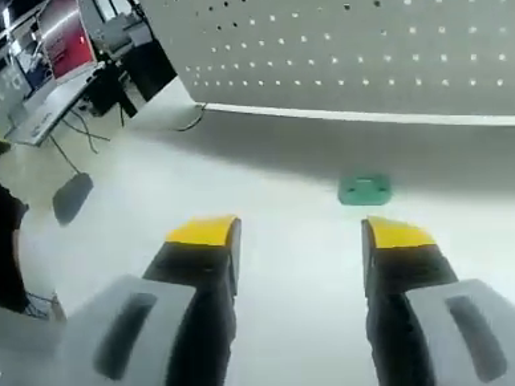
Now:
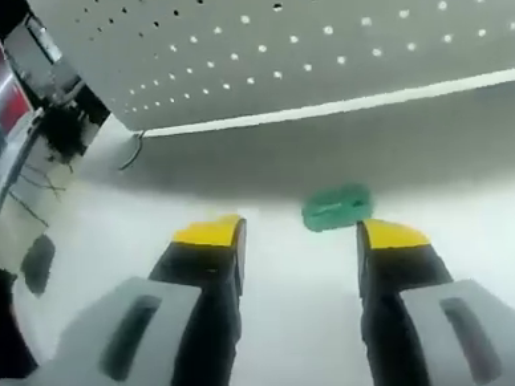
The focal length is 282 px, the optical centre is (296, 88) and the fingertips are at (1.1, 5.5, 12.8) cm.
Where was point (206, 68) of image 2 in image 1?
[282, 63]
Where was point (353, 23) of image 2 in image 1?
[405, 54]
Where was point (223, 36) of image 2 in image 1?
[303, 41]
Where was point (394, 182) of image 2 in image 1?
[412, 181]
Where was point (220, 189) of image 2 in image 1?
[270, 161]
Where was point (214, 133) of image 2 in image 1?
[270, 117]
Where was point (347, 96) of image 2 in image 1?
[388, 109]
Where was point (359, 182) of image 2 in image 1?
[384, 174]
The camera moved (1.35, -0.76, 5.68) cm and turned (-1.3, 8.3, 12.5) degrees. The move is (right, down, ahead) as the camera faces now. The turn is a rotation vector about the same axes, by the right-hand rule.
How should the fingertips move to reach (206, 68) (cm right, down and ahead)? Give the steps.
Match in image 1: (282, 63)
Lens distortion: too large to triangulate
Estimated depth ≈ 23.0 cm
Right of the camera ≈ -7.7 cm
Down from the camera ≈ -1.7 cm
Offset = (right, down, depth) − fingertips = (-7.7, -1.7, 23.0) − (1.1, 5.5, 12.8) = (-8.8, -7.2, 10.2) cm
Between the fingers? no
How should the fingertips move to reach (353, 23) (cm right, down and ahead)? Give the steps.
Match in image 1: (405, 54)
Lens distortion: small
Without the rotation = (405, 54) rotated by (1.3, -8.3, -12.5) degrees = (351, 31)
Parallax in y = 31 − 23 = 8 px, too small to triangulate
Estimated depth ≈ 17.5 cm
Right of the camera ≈ 3.7 cm
Down from the camera ≈ -4.2 cm
Offset = (right, down, depth) − fingertips = (3.7, -4.2, 17.5) − (1.1, 5.5, 12.8) = (2.6, -9.7, 4.7) cm
Between the fingers? no
